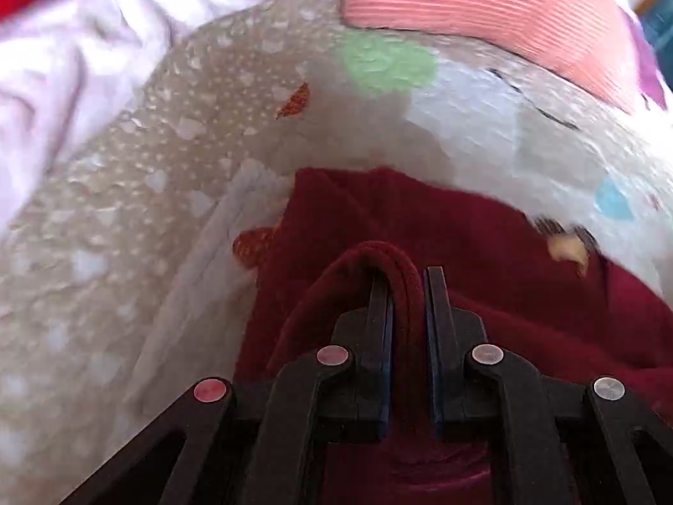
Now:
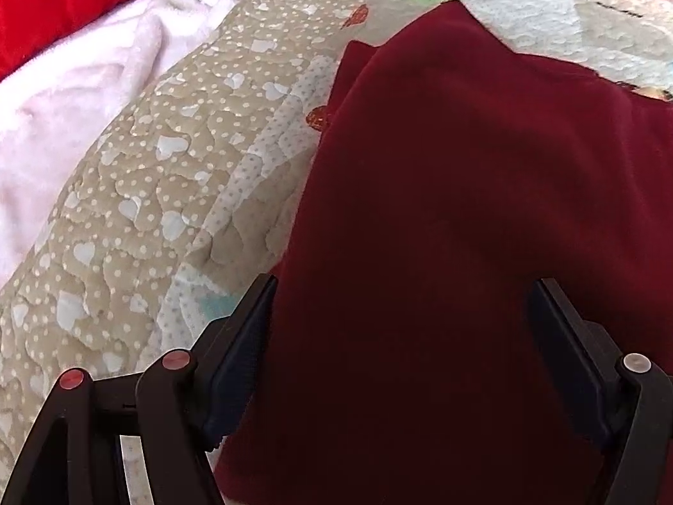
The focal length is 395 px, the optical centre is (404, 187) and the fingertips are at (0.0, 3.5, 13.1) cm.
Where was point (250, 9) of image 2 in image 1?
[181, 66]
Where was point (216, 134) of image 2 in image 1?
[138, 256]
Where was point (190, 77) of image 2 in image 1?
[107, 162]
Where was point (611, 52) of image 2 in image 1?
[542, 179]
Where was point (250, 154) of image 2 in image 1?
[176, 289]
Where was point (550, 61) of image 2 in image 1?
[480, 201]
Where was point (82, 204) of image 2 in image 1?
[0, 325]
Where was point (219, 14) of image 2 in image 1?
[146, 63]
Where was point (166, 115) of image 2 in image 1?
[81, 216]
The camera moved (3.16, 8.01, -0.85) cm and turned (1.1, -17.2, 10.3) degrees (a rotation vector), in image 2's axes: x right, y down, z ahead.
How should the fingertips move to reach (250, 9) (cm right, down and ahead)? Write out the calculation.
Same point in image 1: (181, 66)
Lens distortion: too large to triangulate
Depth by eye ≈ 25.7 cm
Right of the camera ≈ -11.5 cm
Down from the camera ≈ -13.2 cm
From the fingertips = (right, down, depth) - fingertips = (-11.5, -13.2, 25.7) - (0.0, 3.5, 13.1) = (-11.5, -16.7, 12.6) cm
Between the fingers? no
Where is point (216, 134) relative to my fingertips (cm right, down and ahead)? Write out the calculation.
Same point in image 1: (138, 256)
Lens distortion: too large to triangulate
Depth by eye ≈ 18.8 cm
Right of the camera ≈ -9.8 cm
Down from the camera ≈ -2.8 cm
From the fingertips = (right, down, depth) - fingertips = (-9.8, -2.8, 18.8) - (0.0, 3.5, 13.1) = (-9.8, -6.3, 5.7) cm
Between the fingers? no
